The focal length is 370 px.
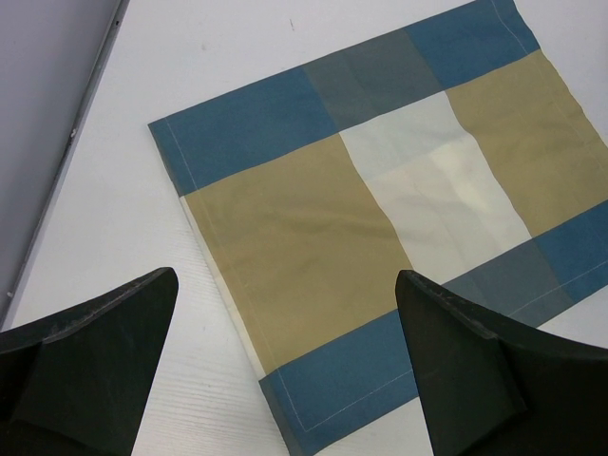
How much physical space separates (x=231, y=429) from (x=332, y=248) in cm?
19.4

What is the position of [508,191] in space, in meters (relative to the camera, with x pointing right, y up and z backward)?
(0.229, 0.047, -0.404)

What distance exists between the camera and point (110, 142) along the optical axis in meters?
0.390

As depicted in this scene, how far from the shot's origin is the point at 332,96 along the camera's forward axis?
0.415m

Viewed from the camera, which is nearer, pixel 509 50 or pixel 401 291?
pixel 401 291

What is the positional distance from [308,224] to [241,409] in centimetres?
18.7

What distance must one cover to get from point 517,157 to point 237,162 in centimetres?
31.2

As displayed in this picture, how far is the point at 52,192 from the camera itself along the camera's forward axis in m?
0.390

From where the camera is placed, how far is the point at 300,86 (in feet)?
1.363

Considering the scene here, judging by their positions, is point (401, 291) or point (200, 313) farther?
point (200, 313)

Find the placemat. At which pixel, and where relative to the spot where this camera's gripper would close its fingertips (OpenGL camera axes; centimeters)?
(380,209), offset (8.9, 4.3, -23.6)

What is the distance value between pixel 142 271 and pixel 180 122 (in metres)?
0.163

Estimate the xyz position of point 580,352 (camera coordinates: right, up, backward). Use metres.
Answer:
(0.049, -0.021, -0.064)

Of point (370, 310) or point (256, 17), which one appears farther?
point (256, 17)

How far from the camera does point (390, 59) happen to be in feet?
1.413

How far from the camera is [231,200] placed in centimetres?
38.1

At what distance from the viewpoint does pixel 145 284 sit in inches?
4.76

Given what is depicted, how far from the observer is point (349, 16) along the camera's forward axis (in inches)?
17.47
